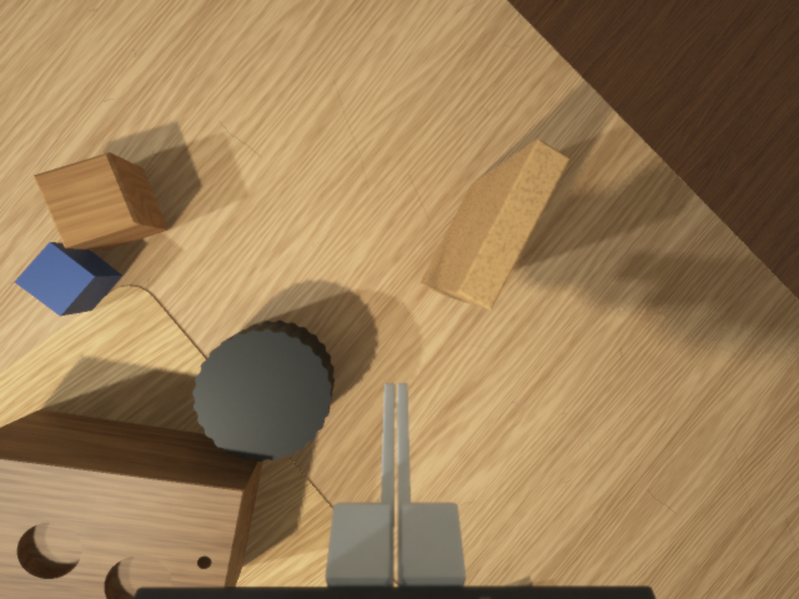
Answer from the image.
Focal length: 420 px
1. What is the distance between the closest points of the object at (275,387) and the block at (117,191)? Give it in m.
around 0.059 m
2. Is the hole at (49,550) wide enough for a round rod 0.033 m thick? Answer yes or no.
no
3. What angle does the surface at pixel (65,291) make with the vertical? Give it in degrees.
around 90 degrees
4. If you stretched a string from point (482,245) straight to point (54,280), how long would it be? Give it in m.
around 0.178 m
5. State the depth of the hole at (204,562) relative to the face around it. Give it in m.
around 0.004 m
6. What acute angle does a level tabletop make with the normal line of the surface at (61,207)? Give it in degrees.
around 90 degrees
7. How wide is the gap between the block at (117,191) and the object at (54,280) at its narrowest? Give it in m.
around 0.004 m
